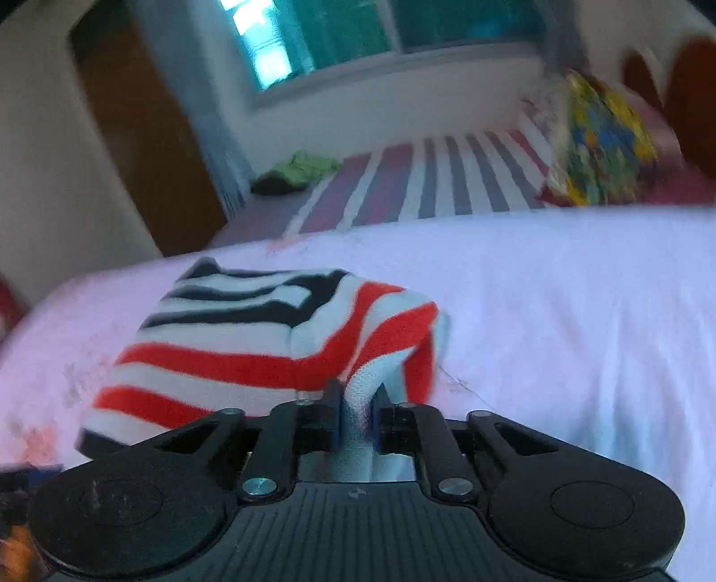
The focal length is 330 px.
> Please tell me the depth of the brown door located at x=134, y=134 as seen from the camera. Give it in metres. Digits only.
1.493
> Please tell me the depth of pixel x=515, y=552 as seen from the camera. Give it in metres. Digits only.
0.041
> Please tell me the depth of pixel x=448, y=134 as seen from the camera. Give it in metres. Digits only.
1.398
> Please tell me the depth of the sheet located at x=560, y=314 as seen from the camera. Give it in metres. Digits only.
0.192
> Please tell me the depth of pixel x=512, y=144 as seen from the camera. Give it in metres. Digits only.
1.180
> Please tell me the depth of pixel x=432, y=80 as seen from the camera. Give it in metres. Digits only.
1.254
